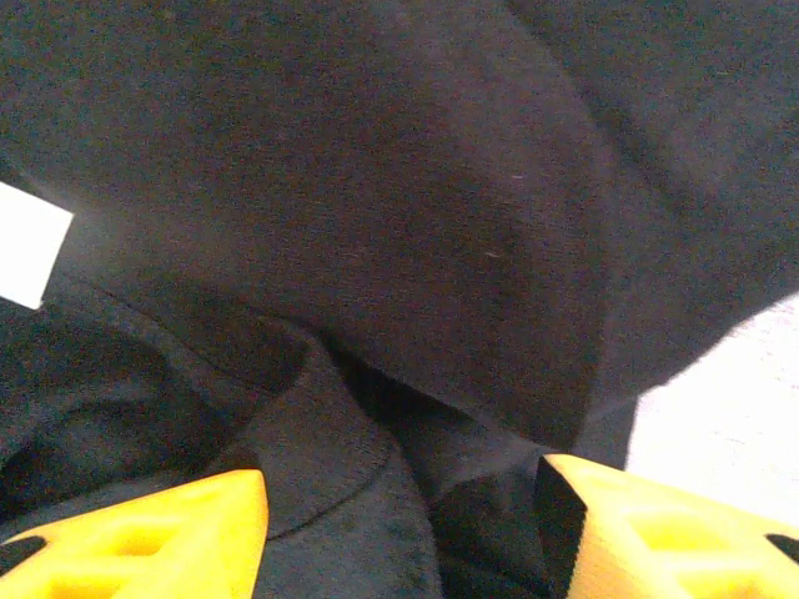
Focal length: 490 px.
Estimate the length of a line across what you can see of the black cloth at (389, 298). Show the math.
Actual size ≈ 23.3 cm
Endpoints: (46, 298), (780, 298)
Size in pixels = 780 − 46 = 734 px
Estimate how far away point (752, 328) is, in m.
0.178
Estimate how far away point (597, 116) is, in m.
0.146
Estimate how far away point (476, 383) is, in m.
0.143
